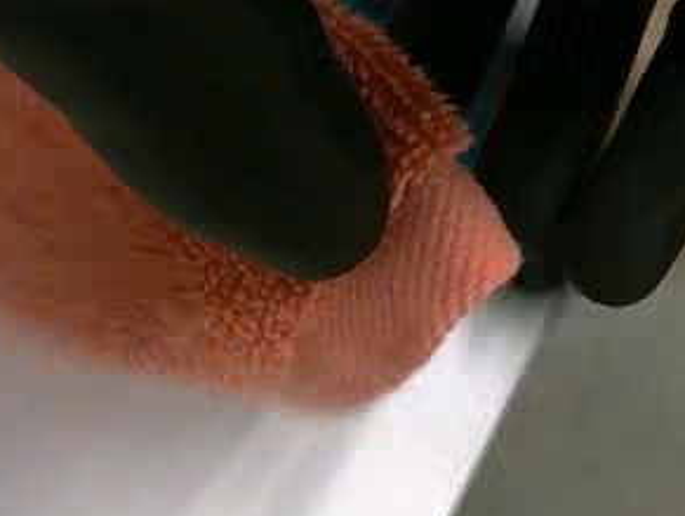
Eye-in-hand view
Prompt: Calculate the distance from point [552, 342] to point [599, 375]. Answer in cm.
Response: 5.6

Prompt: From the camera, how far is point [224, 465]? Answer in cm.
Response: 23.8

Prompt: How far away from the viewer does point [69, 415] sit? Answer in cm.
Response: 21.3

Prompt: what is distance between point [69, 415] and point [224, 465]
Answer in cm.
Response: 4.2

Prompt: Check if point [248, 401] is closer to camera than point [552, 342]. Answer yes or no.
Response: Yes

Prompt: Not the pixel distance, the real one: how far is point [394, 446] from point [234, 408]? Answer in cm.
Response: 6.2

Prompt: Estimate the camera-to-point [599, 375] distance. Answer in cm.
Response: 87.0

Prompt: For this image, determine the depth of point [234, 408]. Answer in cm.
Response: 24.4

